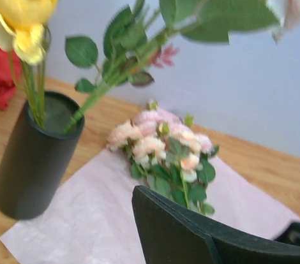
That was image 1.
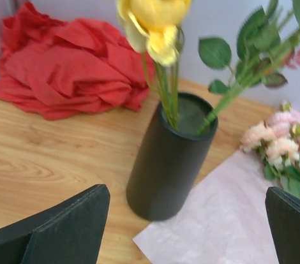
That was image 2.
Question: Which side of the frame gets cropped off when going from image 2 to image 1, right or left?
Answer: left

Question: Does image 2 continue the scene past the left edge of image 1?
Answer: yes

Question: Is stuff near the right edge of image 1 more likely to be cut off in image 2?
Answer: yes

